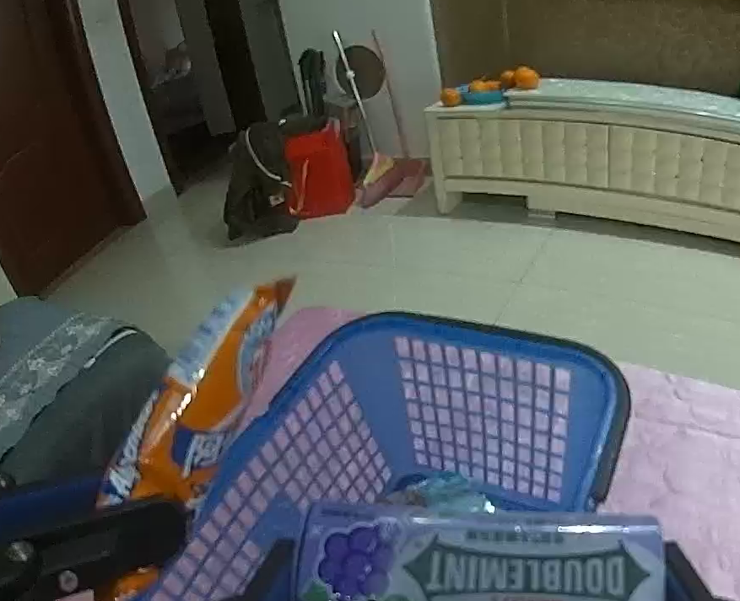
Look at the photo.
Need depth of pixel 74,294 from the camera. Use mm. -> Roughly 2172 mm
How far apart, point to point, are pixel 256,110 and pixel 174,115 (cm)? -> Roughly 103.8 cm
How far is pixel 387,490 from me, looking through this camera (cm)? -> Roughly 34.7 cm
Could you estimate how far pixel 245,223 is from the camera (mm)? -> Roughly 1890 mm
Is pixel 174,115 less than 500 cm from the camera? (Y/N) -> Y
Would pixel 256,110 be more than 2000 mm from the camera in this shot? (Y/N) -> Y
